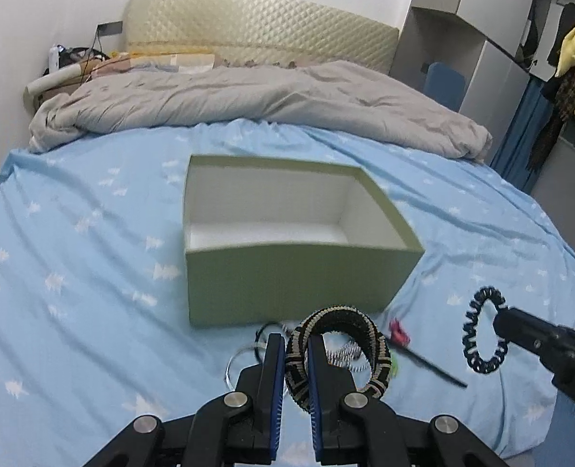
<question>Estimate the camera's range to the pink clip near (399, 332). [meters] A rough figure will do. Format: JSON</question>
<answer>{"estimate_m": 0.32}</answer>
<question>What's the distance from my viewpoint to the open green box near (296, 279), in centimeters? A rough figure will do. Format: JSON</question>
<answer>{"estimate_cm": 28}</answer>
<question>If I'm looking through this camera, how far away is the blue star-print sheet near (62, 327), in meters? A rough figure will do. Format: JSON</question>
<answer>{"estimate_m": 0.24}</answer>
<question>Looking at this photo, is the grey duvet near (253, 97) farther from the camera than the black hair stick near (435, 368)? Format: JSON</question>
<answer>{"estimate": true}</answer>
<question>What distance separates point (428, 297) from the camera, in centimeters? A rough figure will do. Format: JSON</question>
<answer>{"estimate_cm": 39}</answer>
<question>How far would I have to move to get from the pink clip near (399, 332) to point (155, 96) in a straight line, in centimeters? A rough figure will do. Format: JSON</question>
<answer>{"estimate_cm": 82}</answer>
